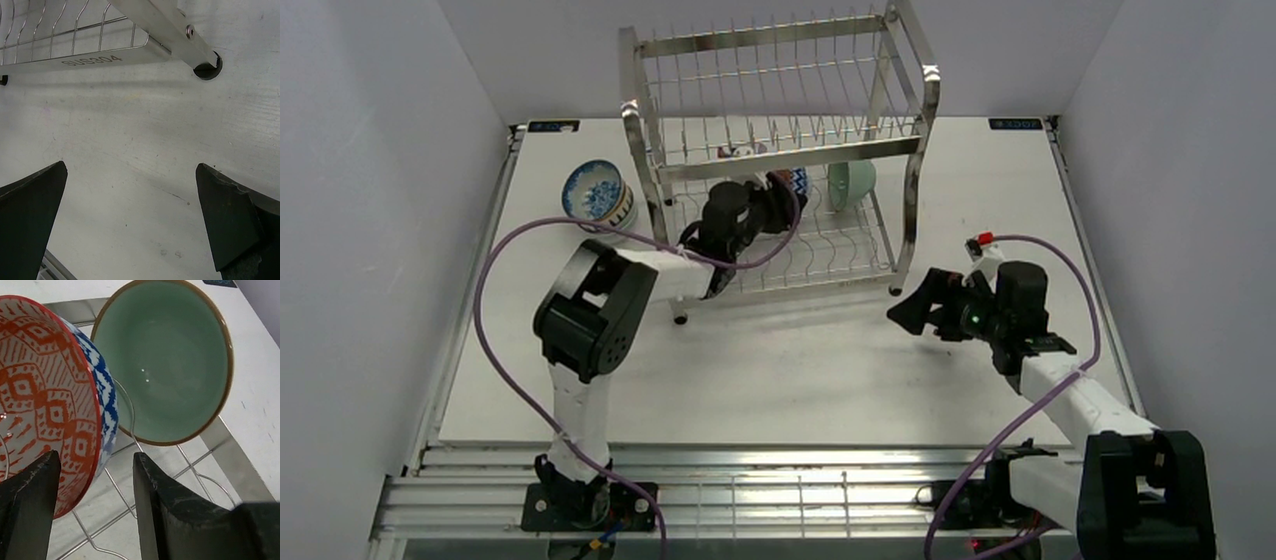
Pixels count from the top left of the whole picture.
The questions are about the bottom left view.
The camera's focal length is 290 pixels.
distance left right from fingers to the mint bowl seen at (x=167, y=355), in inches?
2.0 inches to the right

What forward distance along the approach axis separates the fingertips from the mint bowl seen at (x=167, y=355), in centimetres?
10.1 centimetres

